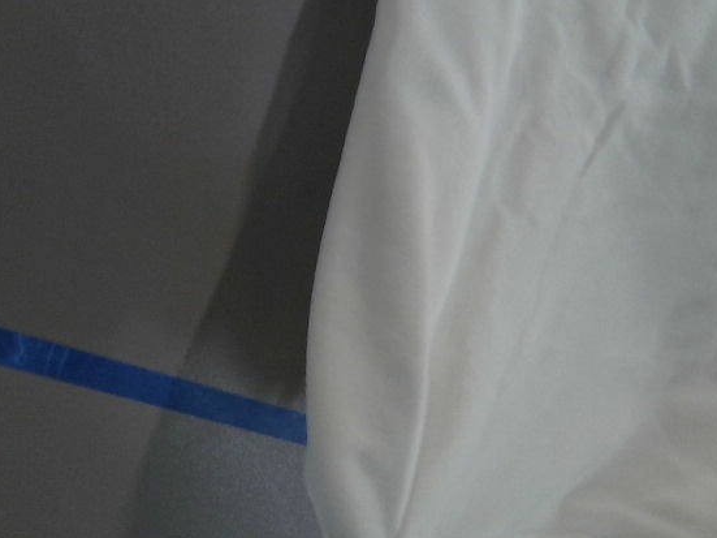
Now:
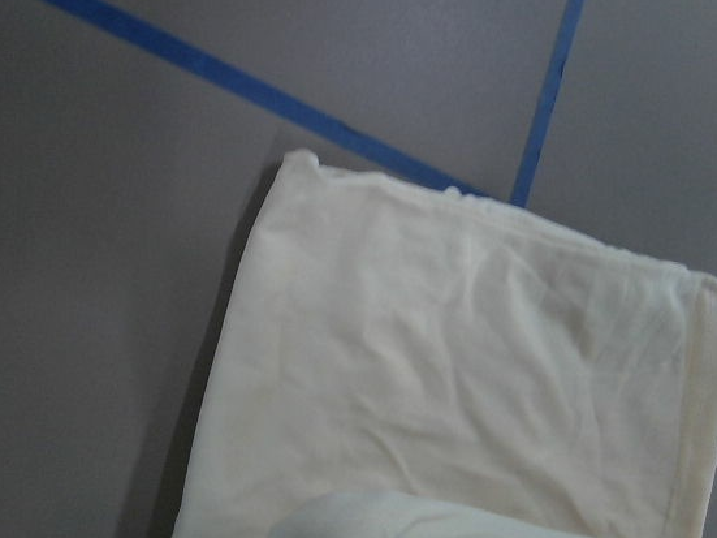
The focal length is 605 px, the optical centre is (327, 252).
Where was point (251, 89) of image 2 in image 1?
out of view
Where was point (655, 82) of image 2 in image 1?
out of view
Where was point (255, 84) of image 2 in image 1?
out of view
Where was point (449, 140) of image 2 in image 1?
out of view
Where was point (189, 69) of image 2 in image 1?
out of view
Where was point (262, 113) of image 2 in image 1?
out of view
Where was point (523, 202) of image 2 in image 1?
out of view
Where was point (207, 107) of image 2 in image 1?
out of view
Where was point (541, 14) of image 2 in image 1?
out of view
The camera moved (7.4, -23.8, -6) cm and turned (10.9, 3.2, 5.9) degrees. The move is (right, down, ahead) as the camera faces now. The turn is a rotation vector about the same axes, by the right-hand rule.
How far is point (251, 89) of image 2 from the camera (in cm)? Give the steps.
Match in image 1: out of view, so can't triangulate
Estimated depth ≈ 24.7 cm
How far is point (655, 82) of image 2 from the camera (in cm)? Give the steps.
Match in image 1: out of view, so can't triangulate
Estimated depth ≈ 33.6 cm
